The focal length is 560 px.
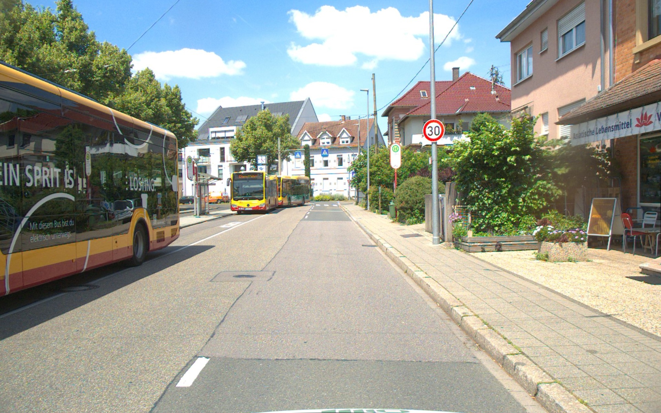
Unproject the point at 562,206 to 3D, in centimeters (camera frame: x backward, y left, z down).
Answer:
(-1485, -604, 8)

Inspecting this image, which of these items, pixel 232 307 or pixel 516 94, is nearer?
pixel 232 307

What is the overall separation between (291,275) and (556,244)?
5.35 meters

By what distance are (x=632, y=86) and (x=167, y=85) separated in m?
51.6

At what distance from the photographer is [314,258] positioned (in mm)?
13857

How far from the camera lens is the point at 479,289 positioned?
8507mm

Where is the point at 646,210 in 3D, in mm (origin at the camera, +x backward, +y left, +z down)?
(-13157, -7342, 163)

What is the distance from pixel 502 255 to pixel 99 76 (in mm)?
33982

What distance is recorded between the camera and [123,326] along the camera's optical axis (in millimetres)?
6839

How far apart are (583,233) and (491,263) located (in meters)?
1.97

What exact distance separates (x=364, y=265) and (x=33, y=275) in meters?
6.92

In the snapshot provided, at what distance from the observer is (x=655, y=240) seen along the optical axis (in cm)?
1197

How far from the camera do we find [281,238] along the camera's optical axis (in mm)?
20058

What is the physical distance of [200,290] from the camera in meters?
9.35

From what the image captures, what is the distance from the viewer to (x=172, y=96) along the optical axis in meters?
57.0

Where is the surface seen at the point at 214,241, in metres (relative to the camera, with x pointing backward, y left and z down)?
(-19.03, 4.16, 1.24)

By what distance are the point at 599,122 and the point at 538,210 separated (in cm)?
280

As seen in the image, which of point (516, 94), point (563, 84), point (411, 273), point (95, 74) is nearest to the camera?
point (411, 273)

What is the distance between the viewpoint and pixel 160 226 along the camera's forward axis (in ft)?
44.7

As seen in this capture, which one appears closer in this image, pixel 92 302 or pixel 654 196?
pixel 92 302

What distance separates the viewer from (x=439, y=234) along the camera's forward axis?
17759 mm

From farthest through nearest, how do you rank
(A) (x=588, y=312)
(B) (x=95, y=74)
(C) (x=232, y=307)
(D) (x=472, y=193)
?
(B) (x=95, y=74) → (D) (x=472, y=193) → (C) (x=232, y=307) → (A) (x=588, y=312)
